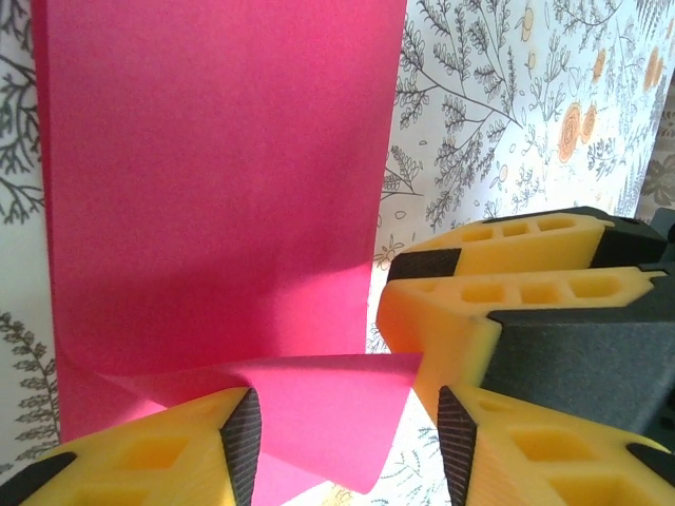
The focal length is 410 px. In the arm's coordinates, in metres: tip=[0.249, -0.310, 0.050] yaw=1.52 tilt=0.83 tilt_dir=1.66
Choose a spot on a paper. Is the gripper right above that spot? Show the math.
Paper: pixel (211, 158)
Where the gripper would land: (325, 389)
Offset right in the picture: about -0.008 m
Offset up in the picture: about 0.054 m
Picture right, in the arm's axes = (cos(yaw), sin(yaw)) = (cos(1.52), sin(1.52)) = (0.051, 0.999)
Picture up, in the arm's axes = (-sin(yaw), cos(yaw)) = (-0.999, 0.051)
Move = offset right * picture right + offset up * picture up = -0.008 * (0.051, 0.999) + 0.054 * (-0.999, 0.051) = (-0.054, -0.005) m
Target = tip + move = (0.249, -0.310) + (-0.054, -0.005) = (0.195, -0.315) m
Length of the move = sqrt((-0.054)^2 + (-0.005)^2) = 0.054 m
Lined up (within 0.02 m)? 0.054 >= 0.02, so no
